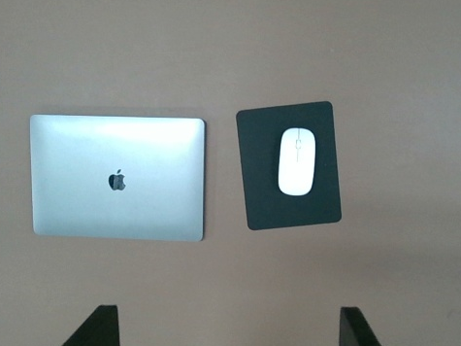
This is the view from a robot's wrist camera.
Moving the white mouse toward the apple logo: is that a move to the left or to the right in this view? left
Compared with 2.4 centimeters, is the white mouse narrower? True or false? false
